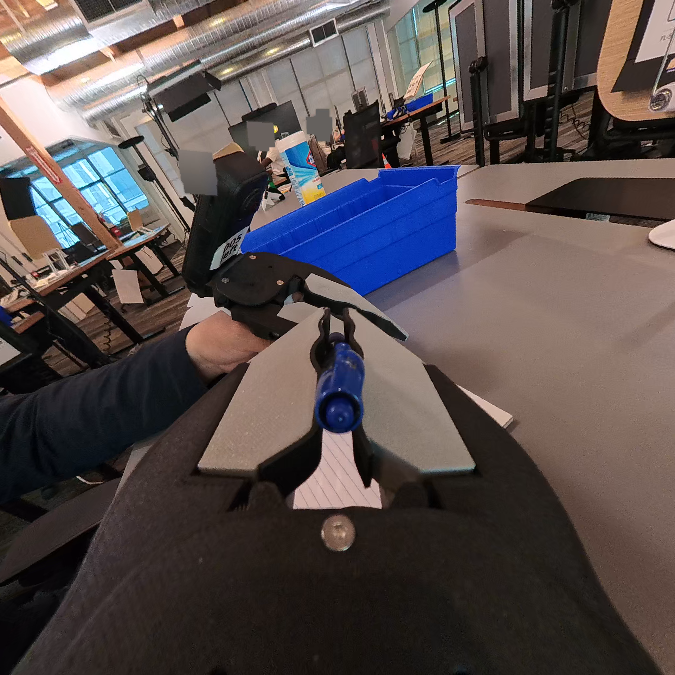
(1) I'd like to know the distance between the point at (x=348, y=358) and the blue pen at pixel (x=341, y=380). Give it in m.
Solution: About 0.012 metres apart.
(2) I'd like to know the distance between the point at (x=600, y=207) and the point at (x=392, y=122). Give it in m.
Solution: About 4.497 metres apart.
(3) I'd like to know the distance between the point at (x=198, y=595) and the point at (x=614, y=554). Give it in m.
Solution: About 0.174 metres apart.
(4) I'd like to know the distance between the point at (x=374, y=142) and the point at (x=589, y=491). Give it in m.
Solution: About 2.463 metres apart.
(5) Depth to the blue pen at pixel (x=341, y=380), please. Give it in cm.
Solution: That's 6.3 centimetres.
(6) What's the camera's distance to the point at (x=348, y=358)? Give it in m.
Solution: It's 0.074 metres away.
